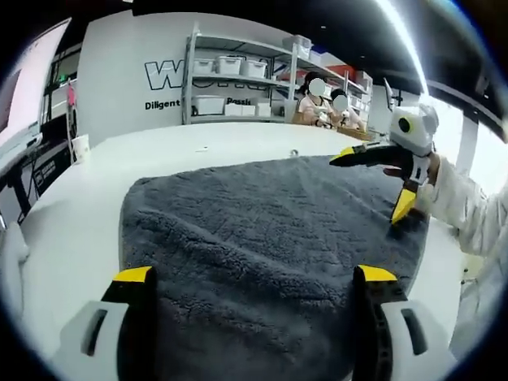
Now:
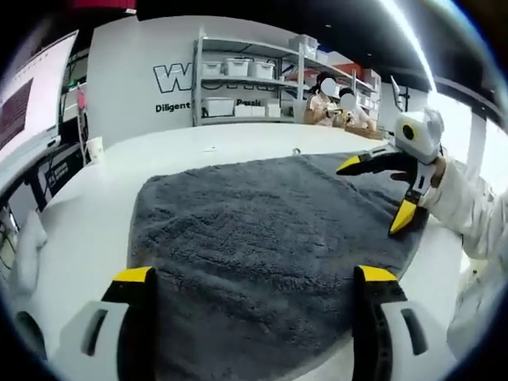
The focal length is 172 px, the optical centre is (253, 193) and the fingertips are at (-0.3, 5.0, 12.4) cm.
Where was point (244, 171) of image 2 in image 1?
[241, 173]
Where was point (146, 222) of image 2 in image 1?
[135, 231]
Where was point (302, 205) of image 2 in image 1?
[306, 212]
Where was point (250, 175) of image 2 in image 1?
[248, 178]
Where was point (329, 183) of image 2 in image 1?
[331, 187]
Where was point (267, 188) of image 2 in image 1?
[266, 193]
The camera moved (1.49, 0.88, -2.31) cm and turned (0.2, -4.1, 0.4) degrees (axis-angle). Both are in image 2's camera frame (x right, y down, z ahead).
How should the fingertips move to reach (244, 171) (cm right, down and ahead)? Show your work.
Match in image 1: (241, 173)
Lens distortion: small
Corrected for the turn = (241, 173) rotated by (-0.2, 4.1, -0.4) degrees = (253, 174)
Shift in x = 253 - 244 = 9 px, too small to triangulate
Depth by eye: about 30.6 cm
Right of the camera = (x - centre x) * depth / focal length = (244 - 253) * 30.6 / 172 = -1.6 cm
Down from the camera = (y - centre y) * depth / focal length = (171 - 193) * 30.6 / 172 = -3.9 cm
Offset = (right, down, depth) - fingertips = (-1.6, -3.9, 30.6) - (-0.3, 5.0, 12.4) = (-1.3, -8.9, 18.2) cm
Between the fingers? no
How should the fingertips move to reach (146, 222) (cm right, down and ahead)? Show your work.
Match in image 1: (135, 231)
Lens distortion: too large to triangulate
Depth by eye: about 17.0 cm
Right of the camera: about -12.3 cm
Down from the camera: about 3.3 cm
Offset = (right, down, depth) - fingertips = (-12.3, 3.3, 17.0) - (-0.3, 5.0, 12.4) = (-12.0, -1.7, 4.6) cm
Between the fingers? no
